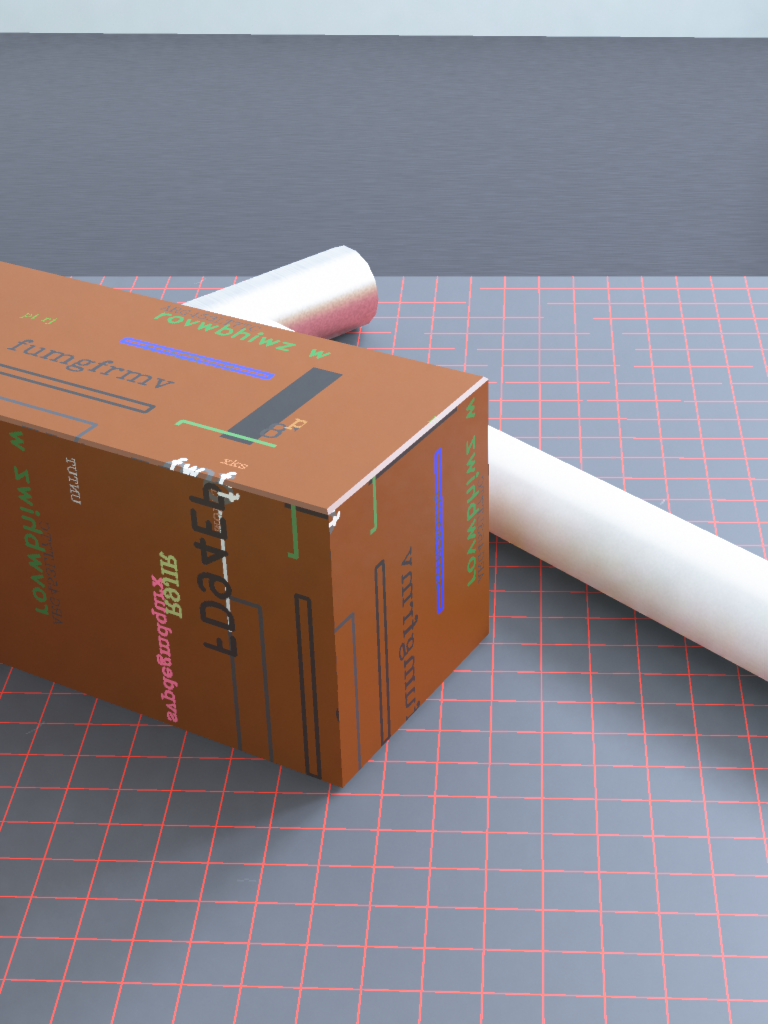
In this photo, of pixel (x=125, y=415) and pixel (x=340, y=209), the one closer to the camera is pixel (x=125, y=415).
Between pixel (x=496, y=278) and pixel (x=165, y=365), the lens is nearest to pixel (x=165, y=365).
Of pixel (x=727, y=286) and pixel (x=593, y=569), nearest the camera position is pixel (x=593, y=569).
In the real scene, pixel (x=340, y=209) and pixel (x=593, y=569) are separated by 90.3 inches, point to point.
The photo places pixel (x=226, y=188) at a depth of 109.9 inches.
The direct distance between pixel (x=226, y=188) and pixel (x=727, y=286) works out to 87.6 inches.
The distance separating pixel (x=125, y=415) and pixel (x=165, y=365) is roughly 1.0 inches.
